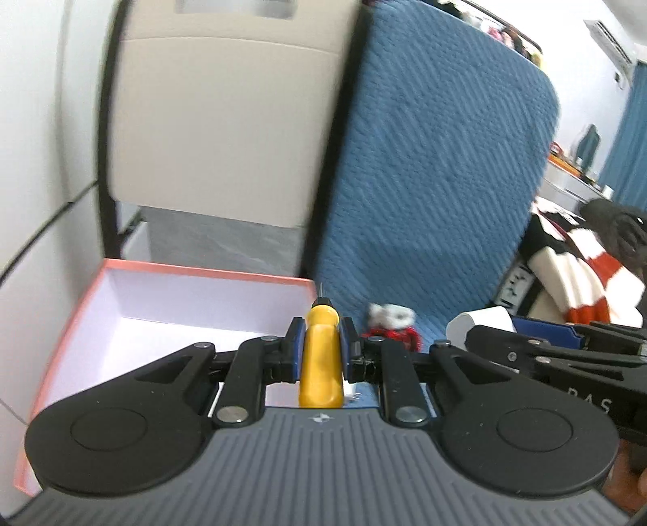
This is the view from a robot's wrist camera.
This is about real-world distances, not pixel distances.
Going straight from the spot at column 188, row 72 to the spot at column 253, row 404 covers 14.8 inches.
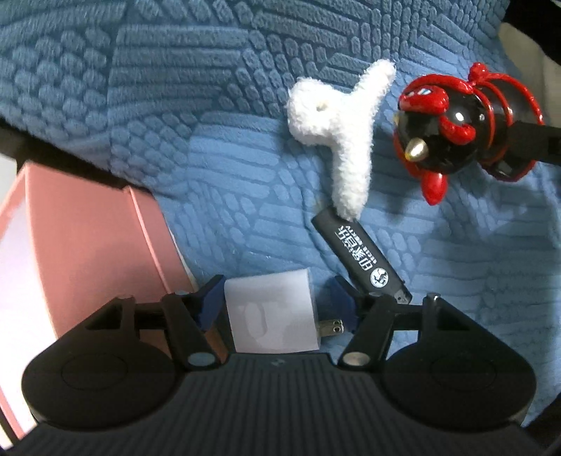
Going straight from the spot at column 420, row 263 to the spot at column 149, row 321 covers 6.4 inches.
